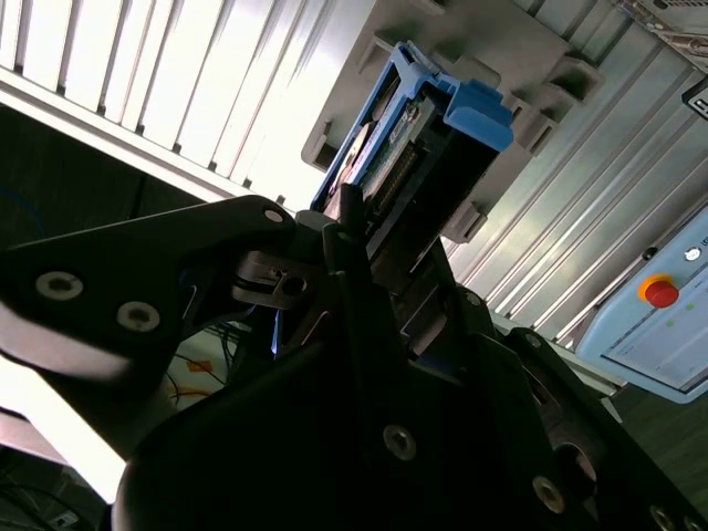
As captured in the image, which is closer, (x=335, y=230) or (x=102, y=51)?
(x=335, y=230)

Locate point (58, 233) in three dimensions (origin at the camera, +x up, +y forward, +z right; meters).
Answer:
(0.098, 1.462, -0.995)

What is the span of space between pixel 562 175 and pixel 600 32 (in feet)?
0.439

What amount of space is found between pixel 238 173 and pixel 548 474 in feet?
1.456

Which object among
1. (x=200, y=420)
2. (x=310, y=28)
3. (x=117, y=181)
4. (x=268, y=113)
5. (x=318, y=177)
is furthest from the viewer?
(x=117, y=181)

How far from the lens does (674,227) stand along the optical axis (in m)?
0.482

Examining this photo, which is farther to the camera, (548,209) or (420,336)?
(548,209)

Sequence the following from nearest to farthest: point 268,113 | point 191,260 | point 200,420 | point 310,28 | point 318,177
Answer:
point 200,420 < point 191,260 < point 310,28 < point 268,113 < point 318,177

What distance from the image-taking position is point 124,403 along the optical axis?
70 mm

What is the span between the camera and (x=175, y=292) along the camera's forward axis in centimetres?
7.8

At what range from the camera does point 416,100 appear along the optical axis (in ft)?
0.476

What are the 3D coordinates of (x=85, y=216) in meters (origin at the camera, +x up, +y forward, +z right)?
(0.153, 1.417, -0.873)

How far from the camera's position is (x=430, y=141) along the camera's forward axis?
0.416 ft

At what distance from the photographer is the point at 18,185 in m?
1.370

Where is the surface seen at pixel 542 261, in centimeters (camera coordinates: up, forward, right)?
(0.2, 51.1, 22.2)

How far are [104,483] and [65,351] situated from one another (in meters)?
0.022

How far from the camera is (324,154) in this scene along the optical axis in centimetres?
43.8

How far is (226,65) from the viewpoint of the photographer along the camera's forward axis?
0.413 metres

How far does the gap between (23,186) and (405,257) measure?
64.69 inches

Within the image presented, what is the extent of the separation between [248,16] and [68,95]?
0.659 ft

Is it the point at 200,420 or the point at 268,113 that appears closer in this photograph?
the point at 200,420

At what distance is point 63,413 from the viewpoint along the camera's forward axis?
0.221 feet

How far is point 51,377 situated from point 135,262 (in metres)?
0.023
